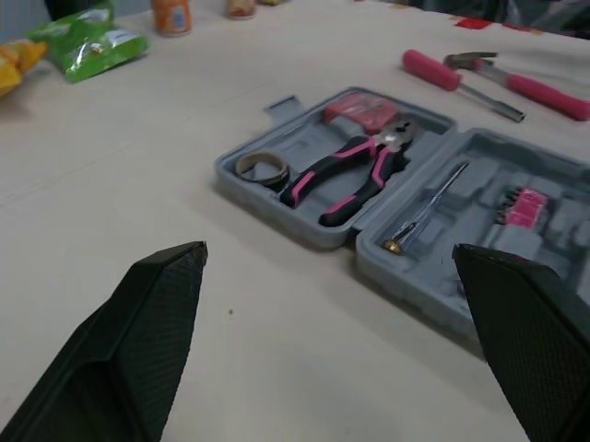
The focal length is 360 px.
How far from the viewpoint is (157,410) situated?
0.07m

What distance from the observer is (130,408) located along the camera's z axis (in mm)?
62

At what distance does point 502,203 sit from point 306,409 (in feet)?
0.64

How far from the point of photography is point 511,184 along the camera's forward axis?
0.28 metres

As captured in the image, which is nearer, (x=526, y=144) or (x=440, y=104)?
(x=526, y=144)

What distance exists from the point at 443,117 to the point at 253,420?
0.30 metres

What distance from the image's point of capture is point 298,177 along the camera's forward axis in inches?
10.50

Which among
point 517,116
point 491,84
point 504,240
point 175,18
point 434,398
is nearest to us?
point 434,398

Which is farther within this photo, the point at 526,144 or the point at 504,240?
the point at 526,144

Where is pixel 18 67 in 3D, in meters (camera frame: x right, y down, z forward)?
(-0.294, -0.160, 0.379)

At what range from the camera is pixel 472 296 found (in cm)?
9.2

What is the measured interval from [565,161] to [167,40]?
57.6cm

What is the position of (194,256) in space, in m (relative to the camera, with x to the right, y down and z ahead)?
(-0.026, 0.010, 0.093)

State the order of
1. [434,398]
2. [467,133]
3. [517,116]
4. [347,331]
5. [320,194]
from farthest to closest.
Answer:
1. [517,116]
2. [467,133]
3. [320,194]
4. [347,331]
5. [434,398]

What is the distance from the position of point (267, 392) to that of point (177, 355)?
0.11 meters

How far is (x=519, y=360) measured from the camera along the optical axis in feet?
0.24

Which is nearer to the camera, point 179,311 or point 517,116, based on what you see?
point 179,311

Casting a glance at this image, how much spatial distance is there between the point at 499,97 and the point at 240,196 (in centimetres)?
33.6

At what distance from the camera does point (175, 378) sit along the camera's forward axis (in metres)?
0.08

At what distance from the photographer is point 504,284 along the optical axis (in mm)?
78

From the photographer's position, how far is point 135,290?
0.222 ft

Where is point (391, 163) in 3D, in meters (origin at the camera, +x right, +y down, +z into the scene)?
(0.072, -0.043, 0.277)

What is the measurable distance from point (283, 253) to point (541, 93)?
1.190ft
